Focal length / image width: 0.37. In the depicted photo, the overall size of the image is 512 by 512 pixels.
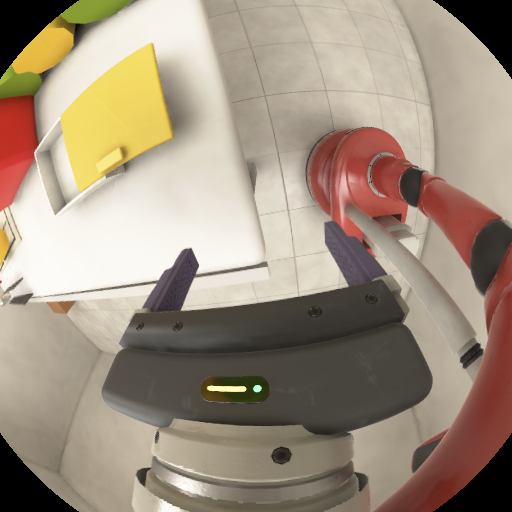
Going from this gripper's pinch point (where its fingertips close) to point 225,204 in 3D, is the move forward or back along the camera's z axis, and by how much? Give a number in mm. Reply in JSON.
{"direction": "forward", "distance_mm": 40}

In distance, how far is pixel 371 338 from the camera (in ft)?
0.140

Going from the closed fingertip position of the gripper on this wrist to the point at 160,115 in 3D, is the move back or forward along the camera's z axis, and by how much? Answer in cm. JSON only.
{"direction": "back", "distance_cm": 4.9}

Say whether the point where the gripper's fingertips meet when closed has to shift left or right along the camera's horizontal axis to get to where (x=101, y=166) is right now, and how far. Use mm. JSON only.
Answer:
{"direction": "left", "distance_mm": 142}

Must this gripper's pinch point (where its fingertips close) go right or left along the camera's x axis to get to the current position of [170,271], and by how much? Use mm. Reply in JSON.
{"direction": "left", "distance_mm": 63}

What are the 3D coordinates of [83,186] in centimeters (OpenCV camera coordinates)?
(-18.3, -7.4, 12.9)

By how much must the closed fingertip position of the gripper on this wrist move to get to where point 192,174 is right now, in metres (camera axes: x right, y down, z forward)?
(-0.067, -0.075, 0.022)

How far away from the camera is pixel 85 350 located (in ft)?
6.406

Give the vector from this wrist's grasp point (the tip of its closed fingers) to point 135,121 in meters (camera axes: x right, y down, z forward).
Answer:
(-0.100, -0.101, -0.049)

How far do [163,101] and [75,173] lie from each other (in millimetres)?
128

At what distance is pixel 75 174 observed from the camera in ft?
0.395

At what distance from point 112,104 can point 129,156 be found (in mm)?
58

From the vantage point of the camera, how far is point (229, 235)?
0.212 m

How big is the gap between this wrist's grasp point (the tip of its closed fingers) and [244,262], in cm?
8.3

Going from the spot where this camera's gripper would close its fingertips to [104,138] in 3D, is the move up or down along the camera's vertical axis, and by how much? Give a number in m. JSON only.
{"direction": "up", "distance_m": 0.098}

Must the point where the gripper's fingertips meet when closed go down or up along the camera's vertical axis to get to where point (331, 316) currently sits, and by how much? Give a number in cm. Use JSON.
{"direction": "down", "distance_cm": 2.8}

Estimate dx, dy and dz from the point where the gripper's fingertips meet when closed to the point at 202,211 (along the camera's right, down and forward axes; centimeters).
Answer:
(-6.0, -4.0, 4.4)

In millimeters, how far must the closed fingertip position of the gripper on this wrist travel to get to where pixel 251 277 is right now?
95

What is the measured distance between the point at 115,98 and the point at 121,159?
0.202ft

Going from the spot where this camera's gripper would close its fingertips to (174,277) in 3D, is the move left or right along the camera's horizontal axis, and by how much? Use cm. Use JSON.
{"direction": "left", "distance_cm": 5.7}
